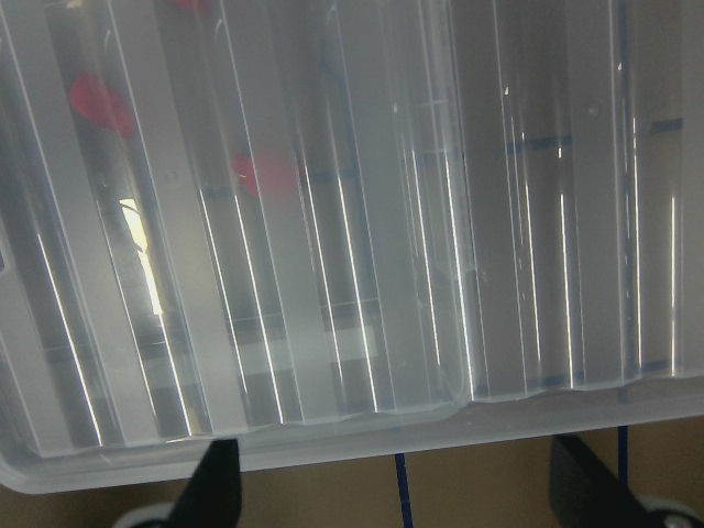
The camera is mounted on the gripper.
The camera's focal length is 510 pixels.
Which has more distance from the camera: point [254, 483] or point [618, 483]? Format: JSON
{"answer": "point [254, 483]"}
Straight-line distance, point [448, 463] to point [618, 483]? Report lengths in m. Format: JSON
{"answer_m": 0.464}
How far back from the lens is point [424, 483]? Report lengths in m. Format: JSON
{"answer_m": 0.554}
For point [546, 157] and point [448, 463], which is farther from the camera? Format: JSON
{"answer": "point [448, 463]"}
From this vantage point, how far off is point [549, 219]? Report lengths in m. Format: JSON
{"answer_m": 0.487}
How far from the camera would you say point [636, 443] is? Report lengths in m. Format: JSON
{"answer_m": 0.544}
